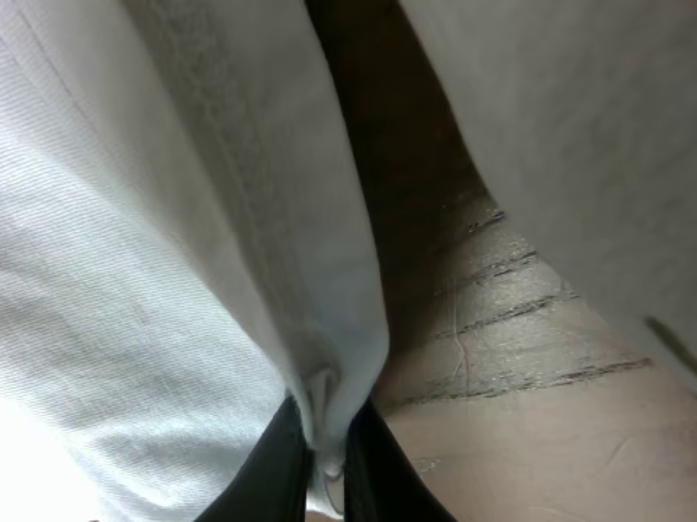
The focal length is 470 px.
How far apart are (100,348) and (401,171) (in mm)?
74

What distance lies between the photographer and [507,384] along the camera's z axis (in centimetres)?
8.6

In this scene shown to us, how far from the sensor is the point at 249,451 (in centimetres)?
10.2

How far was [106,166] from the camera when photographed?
0.074 metres

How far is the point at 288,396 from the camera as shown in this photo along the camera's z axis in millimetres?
91

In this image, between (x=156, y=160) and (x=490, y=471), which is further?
(x=490, y=471)

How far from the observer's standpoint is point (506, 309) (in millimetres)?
77

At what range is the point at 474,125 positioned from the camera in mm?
62

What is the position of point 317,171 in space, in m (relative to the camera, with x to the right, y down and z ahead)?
(-0.005, -0.013, 0.068)

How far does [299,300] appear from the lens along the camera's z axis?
0.259 feet

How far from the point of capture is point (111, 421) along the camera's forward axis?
0.106 m

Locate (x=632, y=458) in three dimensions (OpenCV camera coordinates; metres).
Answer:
(0.053, 0.037, 0.091)

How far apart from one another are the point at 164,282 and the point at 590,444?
8.5 centimetres

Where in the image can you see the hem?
(330, 392)

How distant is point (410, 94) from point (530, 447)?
0.235 ft

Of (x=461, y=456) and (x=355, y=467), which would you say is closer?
(x=355, y=467)

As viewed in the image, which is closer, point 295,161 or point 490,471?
point 295,161
